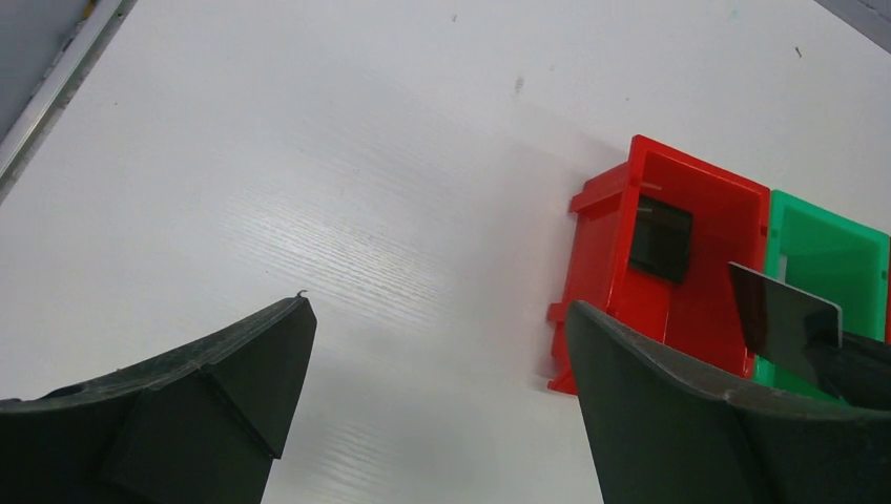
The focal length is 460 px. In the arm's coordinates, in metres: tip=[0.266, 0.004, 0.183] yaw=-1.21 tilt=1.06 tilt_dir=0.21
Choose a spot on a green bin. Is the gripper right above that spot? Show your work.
Green bin: at (827, 252)
Where the gripper would land: (379, 317)
Offset right in the image ≈ 0.379 m
Offset up in the image ≈ 0.060 m
Image right, in the arm's axes = (cos(yaw), sin(yaw)) = (cos(-1.21), sin(-1.21)) = (0.353, -0.936)
Image up, in the arm's axes = (-sin(yaw), cos(yaw)) = (0.936, 0.353)
Move = offset right * image right + offset up * image up = 0.379 * (0.353, -0.936) + 0.060 * (0.936, 0.353) = (0.190, -0.334) m
Target = tip + move = (0.266, 0.004) + (0.190, -0.334) = (0.456, -0.330) m
Length of the move = sqrt(0.190^2 + (-0.334)^2) = 0.384 m
Lined up (within 0.02 m)? 0.384 >= 0.02, so no
